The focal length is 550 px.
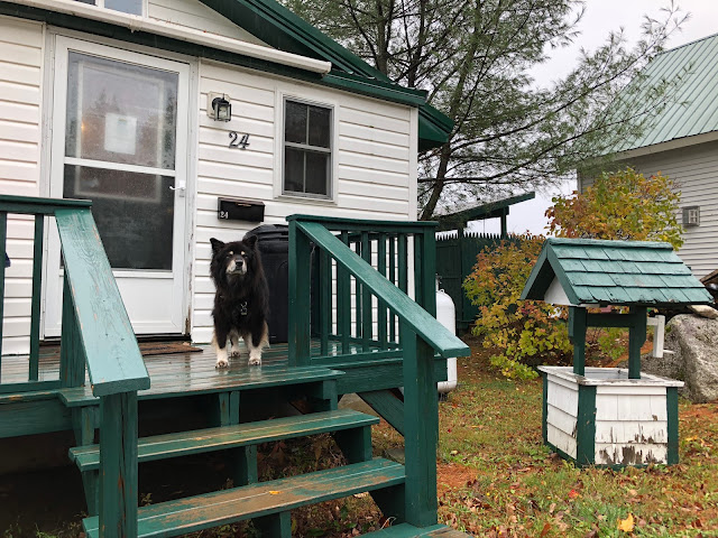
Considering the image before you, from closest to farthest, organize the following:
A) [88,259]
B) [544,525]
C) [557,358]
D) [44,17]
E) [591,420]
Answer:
[88,259] < [544,525] < [591,420] < [44,17] < [557,358]

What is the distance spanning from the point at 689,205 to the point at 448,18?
8.34 metres

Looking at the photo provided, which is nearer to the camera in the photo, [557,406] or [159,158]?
[557,406]

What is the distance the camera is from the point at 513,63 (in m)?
8.22

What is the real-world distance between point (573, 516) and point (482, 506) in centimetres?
47

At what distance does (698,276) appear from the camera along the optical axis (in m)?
12.7

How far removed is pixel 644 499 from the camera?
3131 mm

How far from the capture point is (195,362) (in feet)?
12.3

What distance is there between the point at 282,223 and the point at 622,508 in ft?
12.3

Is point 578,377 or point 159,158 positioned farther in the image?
point 159,158

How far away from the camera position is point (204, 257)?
5000 mm

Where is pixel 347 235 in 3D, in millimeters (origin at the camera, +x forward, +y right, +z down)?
(3666, -79, -222)

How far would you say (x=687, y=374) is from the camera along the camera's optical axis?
580 centimetres

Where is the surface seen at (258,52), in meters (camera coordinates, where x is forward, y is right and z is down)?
(5.16, -0.95, -2.05)

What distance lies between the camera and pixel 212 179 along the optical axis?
16.7 feet

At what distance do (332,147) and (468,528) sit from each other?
4095mm

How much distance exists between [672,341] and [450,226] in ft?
14.4

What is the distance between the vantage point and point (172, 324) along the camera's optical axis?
4863 mm

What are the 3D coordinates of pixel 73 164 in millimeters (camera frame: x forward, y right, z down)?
(4496, -2346, -862)

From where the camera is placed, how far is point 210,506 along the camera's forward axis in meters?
2.13

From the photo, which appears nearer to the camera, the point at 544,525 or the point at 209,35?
the point at 544,525

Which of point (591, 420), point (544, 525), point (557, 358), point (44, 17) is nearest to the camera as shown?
point (544, 525)

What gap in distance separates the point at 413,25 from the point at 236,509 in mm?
8035
